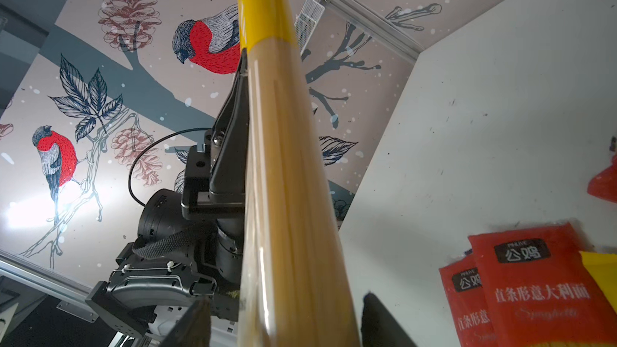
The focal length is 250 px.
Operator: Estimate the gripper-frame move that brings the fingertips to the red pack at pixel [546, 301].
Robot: Right 22.6 centimeters, down 10.9 centimeters, forward 7.8 centimeters
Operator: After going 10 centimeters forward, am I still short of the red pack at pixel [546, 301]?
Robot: Nope
